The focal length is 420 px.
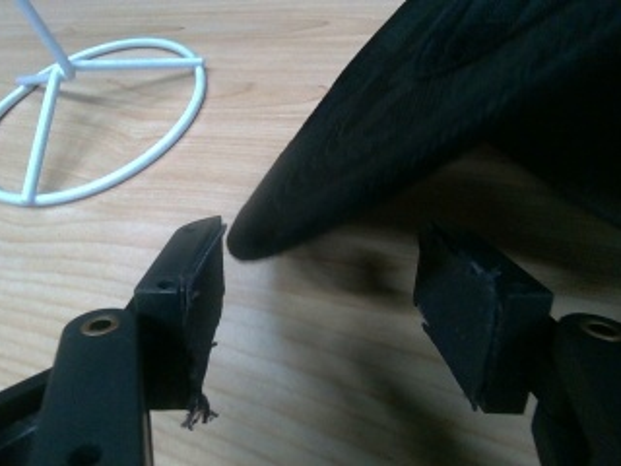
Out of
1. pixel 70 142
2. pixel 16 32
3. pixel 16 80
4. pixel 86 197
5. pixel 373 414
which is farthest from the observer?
pixel 16 32

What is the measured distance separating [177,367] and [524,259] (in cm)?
12.0

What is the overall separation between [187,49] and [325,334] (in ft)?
0.65

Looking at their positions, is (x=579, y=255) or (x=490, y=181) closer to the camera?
(x=579, y=255)

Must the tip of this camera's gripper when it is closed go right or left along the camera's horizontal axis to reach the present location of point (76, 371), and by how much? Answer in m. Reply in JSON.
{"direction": "left", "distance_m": 0.033}

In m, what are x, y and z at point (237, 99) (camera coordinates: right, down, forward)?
(-0.038, -0.069, 0.217)

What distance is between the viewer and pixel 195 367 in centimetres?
7.7

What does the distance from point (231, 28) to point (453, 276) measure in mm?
237

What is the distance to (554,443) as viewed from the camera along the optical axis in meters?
0.07

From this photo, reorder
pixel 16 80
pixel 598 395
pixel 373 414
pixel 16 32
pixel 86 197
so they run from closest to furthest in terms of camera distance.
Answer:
pixel 598 395
pixel 373 414
pixel 86 197
pixel 16 80
pixel 16 32

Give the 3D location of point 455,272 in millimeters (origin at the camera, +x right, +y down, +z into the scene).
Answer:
(28, 8, 86)

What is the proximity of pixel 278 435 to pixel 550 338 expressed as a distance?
0.08 m

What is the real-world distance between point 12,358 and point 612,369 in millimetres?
175

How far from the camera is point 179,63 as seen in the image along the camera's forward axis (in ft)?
0.75

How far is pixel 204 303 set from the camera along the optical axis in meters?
0.08

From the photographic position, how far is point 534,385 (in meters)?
0.07

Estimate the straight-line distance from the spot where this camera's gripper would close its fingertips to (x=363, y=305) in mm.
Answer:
39

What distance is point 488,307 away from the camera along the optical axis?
0.244 feet

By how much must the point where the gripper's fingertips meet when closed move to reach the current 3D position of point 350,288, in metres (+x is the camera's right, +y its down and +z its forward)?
(0.013, 0.013, 0.034)

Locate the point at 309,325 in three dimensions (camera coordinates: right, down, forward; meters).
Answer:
(-0.001, 0.031, 0.141)

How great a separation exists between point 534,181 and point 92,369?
0.16 m

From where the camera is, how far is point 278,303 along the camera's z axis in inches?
5.76

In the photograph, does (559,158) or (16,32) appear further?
(16,32)

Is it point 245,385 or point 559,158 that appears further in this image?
point 559,158

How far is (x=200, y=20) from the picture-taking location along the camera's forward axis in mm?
276

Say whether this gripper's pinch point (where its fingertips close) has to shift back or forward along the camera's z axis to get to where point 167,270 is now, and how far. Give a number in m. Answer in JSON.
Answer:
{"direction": "back", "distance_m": 0.036}

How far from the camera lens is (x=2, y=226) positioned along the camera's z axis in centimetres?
18.7
